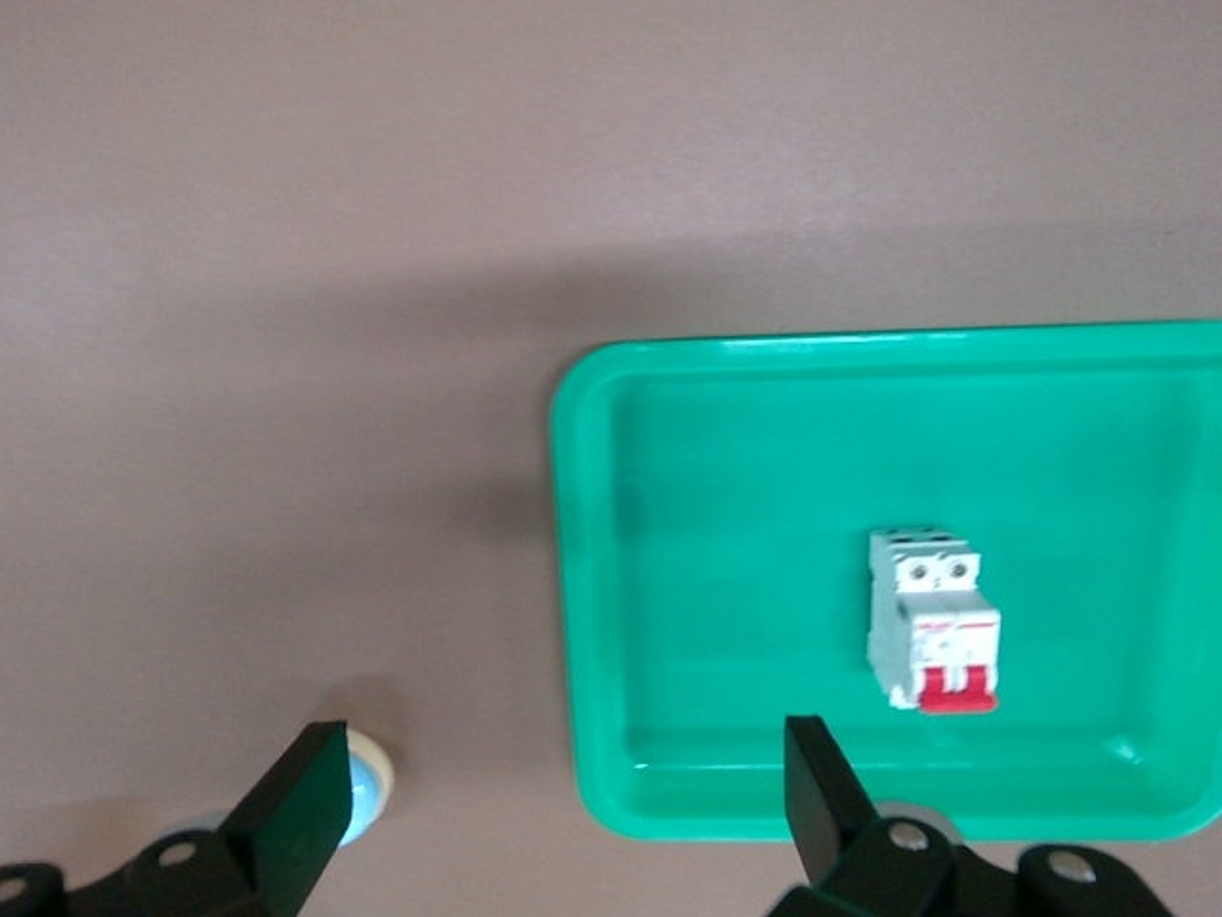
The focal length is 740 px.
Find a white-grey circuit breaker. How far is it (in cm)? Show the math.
Location: (930, 621)
Opposite edges: (933, 532), (933, 713)
Size in the image = 713 - 532 = 181 px
True size ≈ 8.3 cm
Depth = focal length · true size / size in the image = 740 · 8.3 / 181 = 33.9 cm
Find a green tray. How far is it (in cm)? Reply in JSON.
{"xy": [573, 574], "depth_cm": 35.5}
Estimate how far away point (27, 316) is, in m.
0.360
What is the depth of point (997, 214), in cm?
32.7
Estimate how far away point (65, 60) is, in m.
0.327
